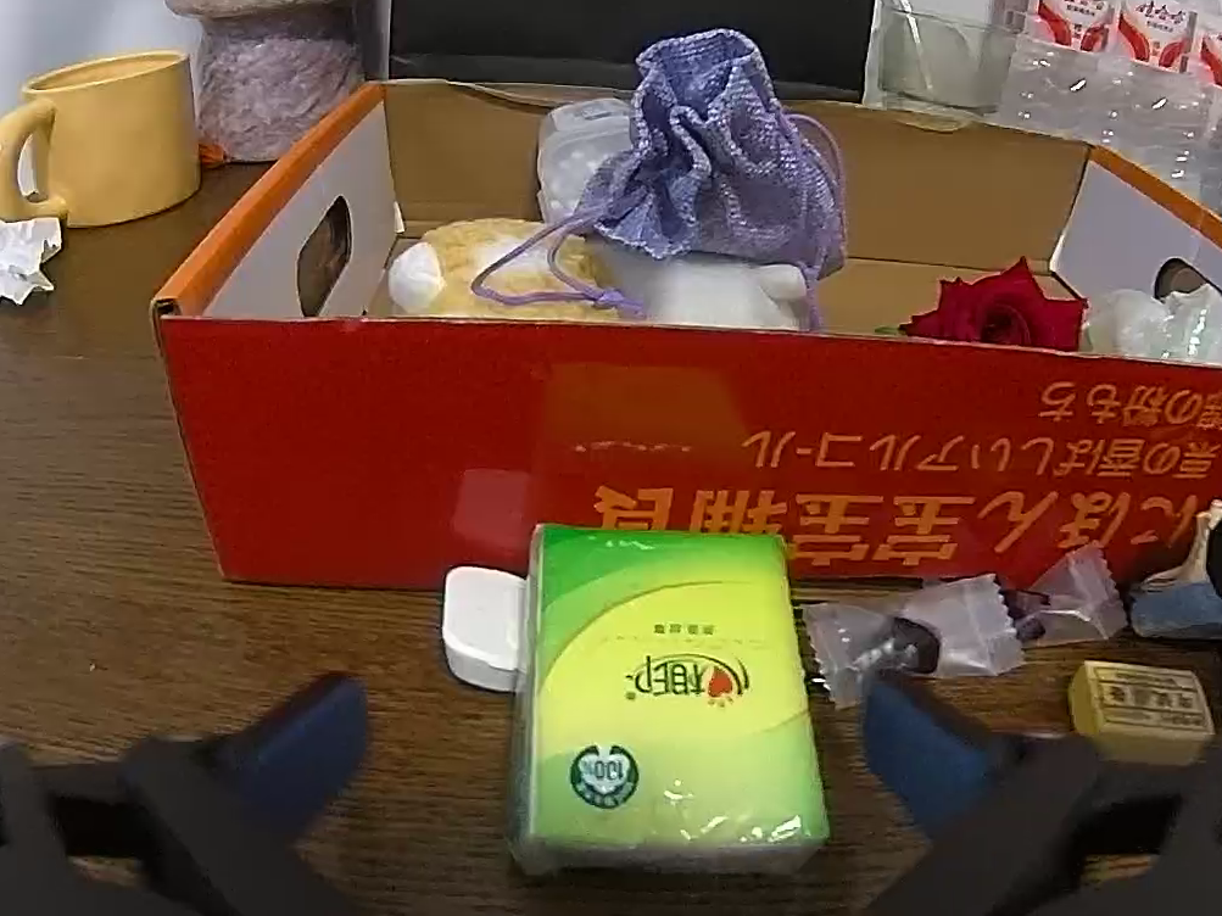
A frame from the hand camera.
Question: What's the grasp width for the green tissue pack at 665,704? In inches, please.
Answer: I'd estimate 2.0 inches.

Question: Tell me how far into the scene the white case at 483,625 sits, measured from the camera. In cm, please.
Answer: It's about 17.8 centimetres away.

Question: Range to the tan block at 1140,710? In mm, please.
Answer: The tan block at 1140,710 sits about 166 millimetres away.

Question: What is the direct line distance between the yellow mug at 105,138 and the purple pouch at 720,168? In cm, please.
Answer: Straight line: 33.6 centimetres.

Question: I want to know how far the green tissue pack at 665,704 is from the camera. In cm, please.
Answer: 14.9 centimetres.

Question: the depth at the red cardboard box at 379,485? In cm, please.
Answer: The red cardboard box at 379,485 sits about 18.6 centimetres away.

